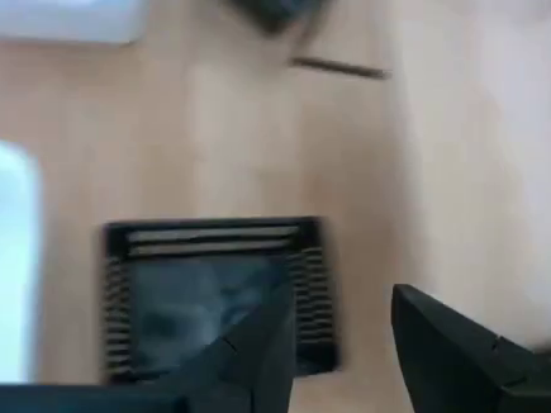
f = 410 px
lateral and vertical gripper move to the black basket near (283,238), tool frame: left 0.03 metres, down 0.06 metres
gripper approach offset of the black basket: 0.20 metres
